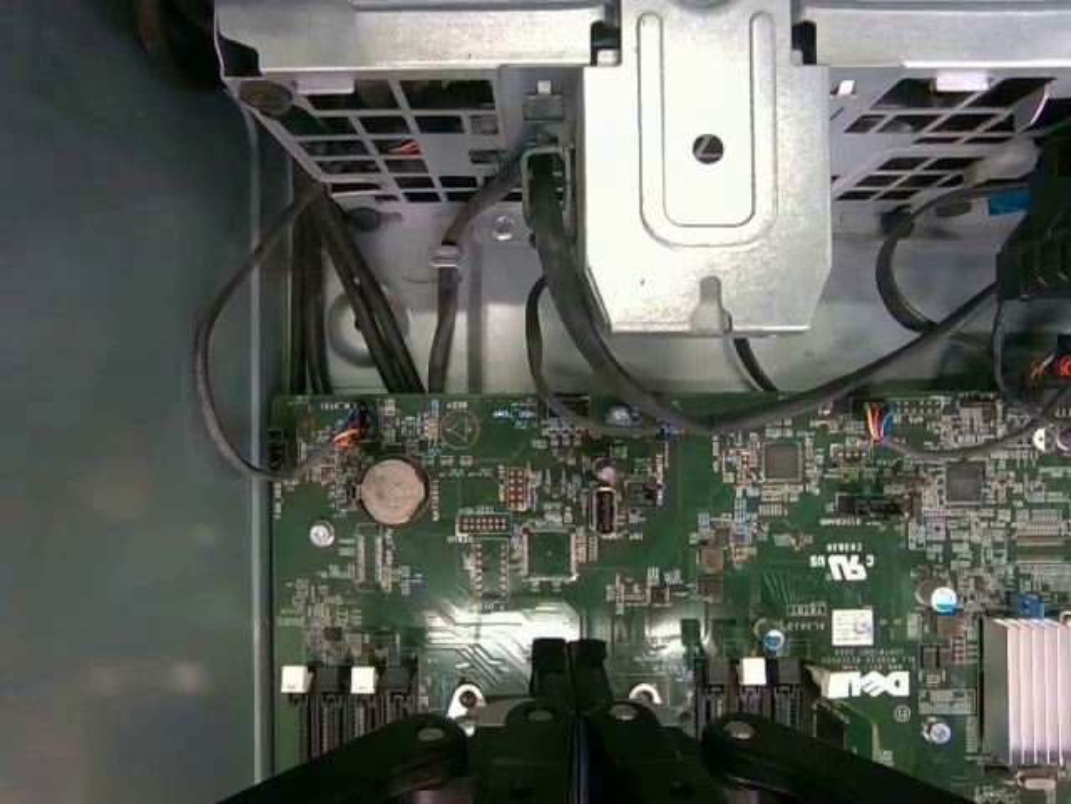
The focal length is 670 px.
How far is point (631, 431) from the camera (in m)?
0.209
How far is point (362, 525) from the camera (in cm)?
21.0
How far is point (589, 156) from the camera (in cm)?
12.9
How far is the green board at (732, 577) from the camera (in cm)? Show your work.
Real size ~ 23.5 cm
Edge pixels: (273, 518), (1008, 613)
Size in the image = sqrt((1008 - 273)**2 + (613 - 518)**2) = 741 px
Distance from the camera = focal length * real size / size in the image = 670 * 23.5 / 741 = 21.2 cm
